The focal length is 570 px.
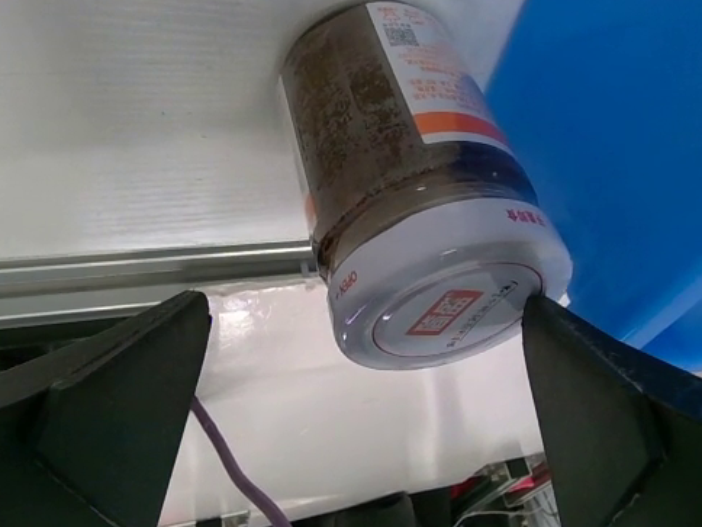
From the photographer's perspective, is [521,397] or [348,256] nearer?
[348,256]

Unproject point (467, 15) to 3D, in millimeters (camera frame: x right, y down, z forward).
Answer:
(38, -82, 182)

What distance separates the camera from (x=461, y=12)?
181 millimetres

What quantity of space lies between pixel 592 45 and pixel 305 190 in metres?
0.09

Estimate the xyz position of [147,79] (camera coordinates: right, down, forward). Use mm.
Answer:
(-64, -58, 179)

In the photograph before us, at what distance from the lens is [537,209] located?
0.13 m

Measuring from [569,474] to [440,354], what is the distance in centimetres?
5.2

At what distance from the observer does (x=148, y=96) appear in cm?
18.4

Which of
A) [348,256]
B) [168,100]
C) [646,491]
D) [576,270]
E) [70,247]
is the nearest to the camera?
[646,491]

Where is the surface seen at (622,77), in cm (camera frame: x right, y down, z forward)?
(6.8, -4.6, 13.6)

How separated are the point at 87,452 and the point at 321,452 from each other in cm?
47.8

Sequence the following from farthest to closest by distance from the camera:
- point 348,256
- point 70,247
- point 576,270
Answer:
point 70,247
point 576,270
point 348,256

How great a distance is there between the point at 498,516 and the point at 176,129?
3.475 feet

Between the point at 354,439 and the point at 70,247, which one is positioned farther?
the point at 354,439

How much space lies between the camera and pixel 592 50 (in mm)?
148

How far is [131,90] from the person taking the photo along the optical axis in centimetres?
18.1

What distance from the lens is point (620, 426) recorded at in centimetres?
8.5

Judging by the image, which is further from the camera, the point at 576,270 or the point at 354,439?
the point at 354,439

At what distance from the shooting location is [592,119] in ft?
0.49

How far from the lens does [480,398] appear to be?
0.52 metres

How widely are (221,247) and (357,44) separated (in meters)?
0.13

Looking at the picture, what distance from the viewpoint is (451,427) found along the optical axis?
1.927ft

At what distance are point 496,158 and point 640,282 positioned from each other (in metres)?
0.04
